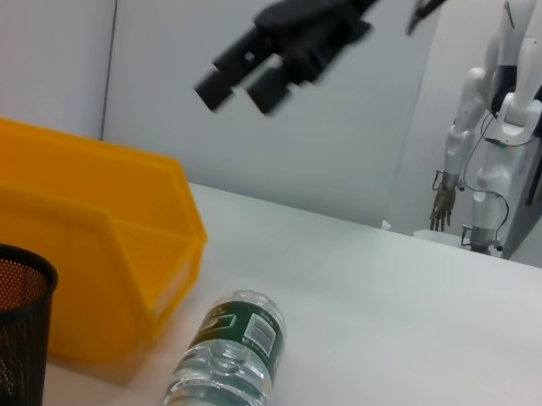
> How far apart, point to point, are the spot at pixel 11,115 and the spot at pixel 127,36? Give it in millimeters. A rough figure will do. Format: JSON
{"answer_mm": 261}
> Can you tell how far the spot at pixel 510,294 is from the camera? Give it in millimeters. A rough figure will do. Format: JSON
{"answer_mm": 720}
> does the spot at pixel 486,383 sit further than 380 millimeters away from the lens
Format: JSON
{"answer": true}
